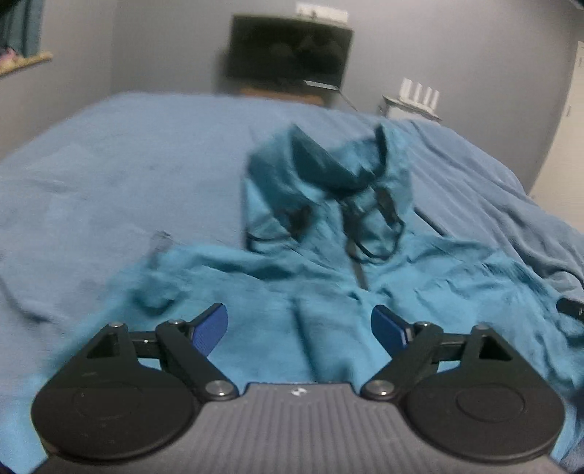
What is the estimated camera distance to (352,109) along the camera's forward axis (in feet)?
5.665

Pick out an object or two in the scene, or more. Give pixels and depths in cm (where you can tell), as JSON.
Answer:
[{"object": "black drawstrings", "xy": [380, 237]}, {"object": "hoodie", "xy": [329, 255]}, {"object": "bed", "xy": [128, 146], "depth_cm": 49.4}]

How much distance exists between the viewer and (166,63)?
1558 mm

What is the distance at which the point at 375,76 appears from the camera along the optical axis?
1565mm

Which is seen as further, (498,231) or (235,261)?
(498,231)

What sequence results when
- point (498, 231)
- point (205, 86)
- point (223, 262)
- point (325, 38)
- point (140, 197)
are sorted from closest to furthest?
point (223, 262)
point (140, 197)
point (498, 231)
point (325, 38)
point (205, 86)

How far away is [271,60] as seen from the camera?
57.03 inches

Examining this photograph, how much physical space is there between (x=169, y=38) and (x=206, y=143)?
1.747 meters

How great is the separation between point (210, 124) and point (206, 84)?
1406mm

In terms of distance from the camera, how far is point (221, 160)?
1.617ft

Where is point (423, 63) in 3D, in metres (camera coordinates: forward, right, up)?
(1.448, 0.913, 1.262)

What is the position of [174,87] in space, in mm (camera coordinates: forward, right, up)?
(1681, -925, 1189)

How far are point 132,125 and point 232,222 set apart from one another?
1.707 ft

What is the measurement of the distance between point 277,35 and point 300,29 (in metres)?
0.146

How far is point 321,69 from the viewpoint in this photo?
1471mm

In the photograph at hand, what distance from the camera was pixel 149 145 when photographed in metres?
0.506

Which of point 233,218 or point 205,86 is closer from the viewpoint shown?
point 233,218

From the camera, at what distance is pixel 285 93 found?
1.584m
